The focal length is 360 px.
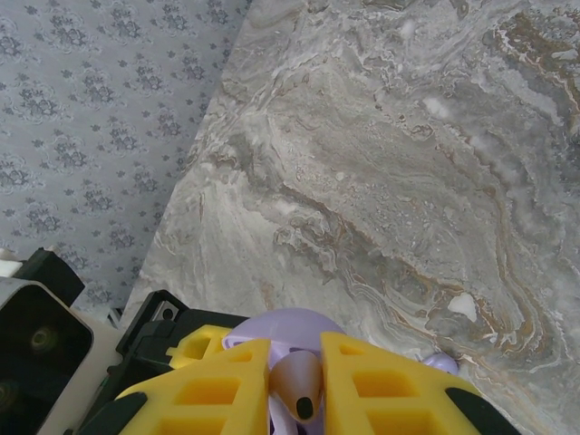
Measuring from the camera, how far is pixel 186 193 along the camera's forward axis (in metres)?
0.608

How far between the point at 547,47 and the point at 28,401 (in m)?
0.380

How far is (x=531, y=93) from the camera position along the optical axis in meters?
0.273

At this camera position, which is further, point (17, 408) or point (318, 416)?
point (17, 408)

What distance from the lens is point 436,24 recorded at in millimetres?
351

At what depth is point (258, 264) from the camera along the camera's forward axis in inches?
17.00

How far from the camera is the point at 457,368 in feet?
0.830

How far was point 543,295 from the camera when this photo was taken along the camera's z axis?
0.766 ft

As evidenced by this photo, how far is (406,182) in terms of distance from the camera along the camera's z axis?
1.071 feet

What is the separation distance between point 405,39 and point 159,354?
0.380 meters

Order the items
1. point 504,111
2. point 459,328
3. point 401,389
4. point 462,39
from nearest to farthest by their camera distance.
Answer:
1. point 401,389
2. point 459,328
3. point 504,111
4. point 462,39

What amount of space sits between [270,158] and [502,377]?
0.347 metres

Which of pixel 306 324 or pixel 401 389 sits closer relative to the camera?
pixel 401 389

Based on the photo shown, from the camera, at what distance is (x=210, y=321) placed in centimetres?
14.9

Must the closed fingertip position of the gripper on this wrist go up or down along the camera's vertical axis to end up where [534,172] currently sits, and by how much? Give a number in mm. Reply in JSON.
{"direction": "up", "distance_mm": 69}

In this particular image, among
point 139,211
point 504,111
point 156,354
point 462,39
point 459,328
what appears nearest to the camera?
point 156,354

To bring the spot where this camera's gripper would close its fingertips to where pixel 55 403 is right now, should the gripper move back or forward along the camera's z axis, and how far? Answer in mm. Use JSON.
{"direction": "forward", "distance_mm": 27}

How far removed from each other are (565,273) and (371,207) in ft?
0.531

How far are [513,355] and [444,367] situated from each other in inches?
1.78

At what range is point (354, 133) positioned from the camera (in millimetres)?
385

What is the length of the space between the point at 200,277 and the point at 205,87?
386mm

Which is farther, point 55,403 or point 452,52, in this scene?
point 452,52

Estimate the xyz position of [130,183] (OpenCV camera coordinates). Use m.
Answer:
(-0.295, -0.063, 0.646)

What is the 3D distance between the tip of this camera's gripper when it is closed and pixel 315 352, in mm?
7

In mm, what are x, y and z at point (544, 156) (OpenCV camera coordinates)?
(184, -45, 256)

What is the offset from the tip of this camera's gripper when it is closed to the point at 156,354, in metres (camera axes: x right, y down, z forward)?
(-0.056, 0.020, 0.050)

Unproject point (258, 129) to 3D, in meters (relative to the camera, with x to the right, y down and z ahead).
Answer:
(-0.047, -0.128, 0.511)
